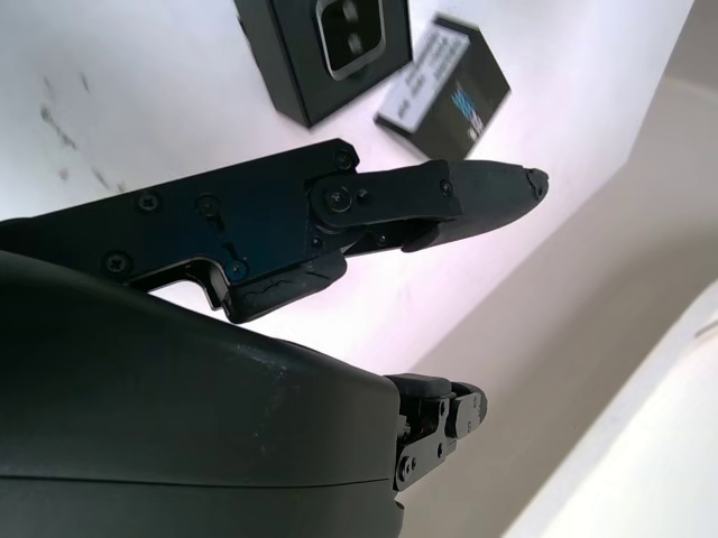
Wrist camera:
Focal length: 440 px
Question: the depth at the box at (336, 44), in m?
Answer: 0.234 meters

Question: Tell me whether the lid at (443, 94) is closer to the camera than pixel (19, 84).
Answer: no

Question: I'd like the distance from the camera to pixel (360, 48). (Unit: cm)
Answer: 24.6 centimeters

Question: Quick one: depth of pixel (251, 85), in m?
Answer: 0.255 meters

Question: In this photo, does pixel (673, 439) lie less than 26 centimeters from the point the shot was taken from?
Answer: no

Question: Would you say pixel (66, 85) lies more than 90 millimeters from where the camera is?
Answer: yes

